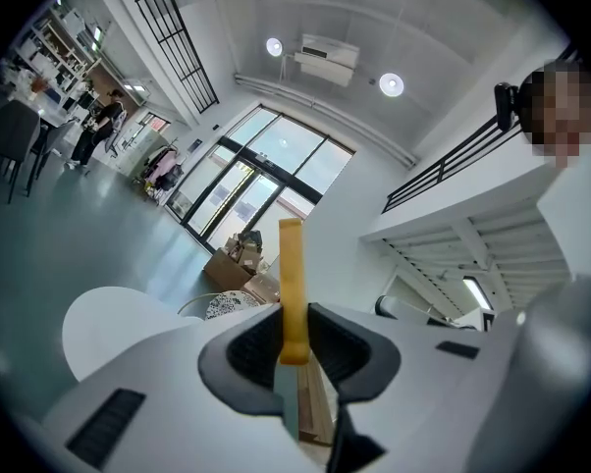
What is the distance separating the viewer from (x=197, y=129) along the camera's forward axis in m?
3.313

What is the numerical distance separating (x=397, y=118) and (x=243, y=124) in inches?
175.08

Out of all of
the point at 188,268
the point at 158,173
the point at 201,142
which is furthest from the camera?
the point at 201,142

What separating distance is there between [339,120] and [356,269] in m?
3.700

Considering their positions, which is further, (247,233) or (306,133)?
(306,133)

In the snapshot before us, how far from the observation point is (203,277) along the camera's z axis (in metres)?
2.211

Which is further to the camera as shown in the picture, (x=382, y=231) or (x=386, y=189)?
(x=386, y=189)

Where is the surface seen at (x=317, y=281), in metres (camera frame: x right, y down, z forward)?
(0.448, 0.905, 2.915)

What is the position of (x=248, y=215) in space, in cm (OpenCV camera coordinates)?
(-109.9, -49.7, 336.3)

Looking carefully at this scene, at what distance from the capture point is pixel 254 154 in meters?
3.503

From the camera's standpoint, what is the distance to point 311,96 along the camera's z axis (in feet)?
9.853

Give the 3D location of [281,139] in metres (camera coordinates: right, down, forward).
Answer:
(-0.386, -2.711, 3.669)

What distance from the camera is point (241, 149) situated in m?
3.520

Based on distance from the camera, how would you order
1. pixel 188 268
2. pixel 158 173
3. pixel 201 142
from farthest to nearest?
1. pixel 201 142
2. pixel 158 173
3. pixel 188 268

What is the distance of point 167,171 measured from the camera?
8.769 ft

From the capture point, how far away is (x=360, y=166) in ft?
10.599

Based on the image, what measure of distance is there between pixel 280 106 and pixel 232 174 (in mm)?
2556

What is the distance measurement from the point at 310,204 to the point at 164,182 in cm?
354.7

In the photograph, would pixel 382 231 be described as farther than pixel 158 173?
No

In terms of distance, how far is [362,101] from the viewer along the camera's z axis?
3052 millimetres

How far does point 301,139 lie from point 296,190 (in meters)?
1.637

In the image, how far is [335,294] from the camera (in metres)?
2.874

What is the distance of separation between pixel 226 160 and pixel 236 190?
41.22 inches
